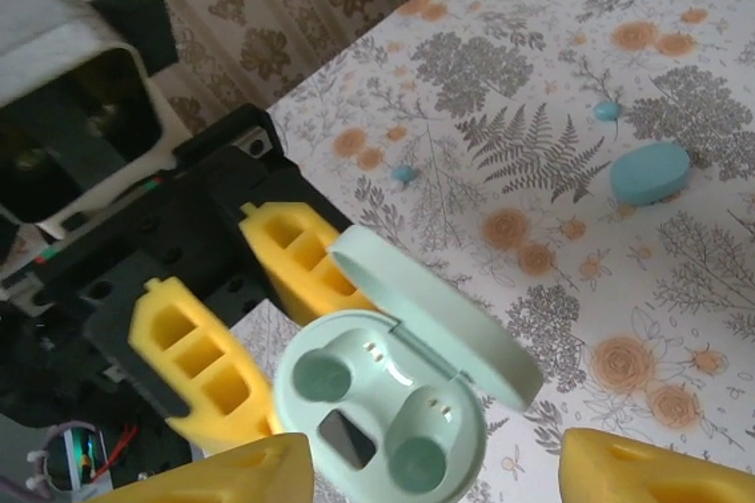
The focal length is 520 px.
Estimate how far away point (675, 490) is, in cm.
7.1
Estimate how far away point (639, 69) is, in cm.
47.8
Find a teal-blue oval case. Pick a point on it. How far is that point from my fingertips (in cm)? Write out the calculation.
Where the fingertips would meet: at (436, 454), depth: about 9.3 cm
Teal-blue oval case: at (650, 172), depth: about 39.7 cm
Ahead = object depth - fingertip depth = 39.7 - 9.3 = 30.4 cm
Right of the fingertips: about 16.8 cm
Down from the fingertips: about -10.0 cm
Total distance = sqrt(ahead^2 + right^2 + down^2) = sqrt(30.4^2 + 16.8^2 + (-10.0)^2) = 36.1 cm
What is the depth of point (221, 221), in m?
0.175
